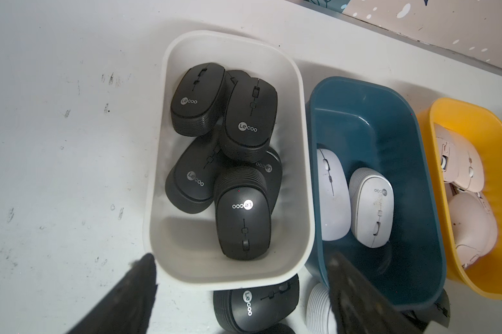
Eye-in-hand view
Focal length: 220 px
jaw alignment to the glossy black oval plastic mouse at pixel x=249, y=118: 0.010 m to the right, then 0.000 m up.
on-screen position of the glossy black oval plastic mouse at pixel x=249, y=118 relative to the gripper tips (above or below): Above.
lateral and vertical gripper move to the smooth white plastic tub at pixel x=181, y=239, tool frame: 0.066 m to the left, then 0.115 m down.
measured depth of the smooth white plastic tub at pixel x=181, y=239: 0.242 m.
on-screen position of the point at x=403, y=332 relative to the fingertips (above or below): Below.
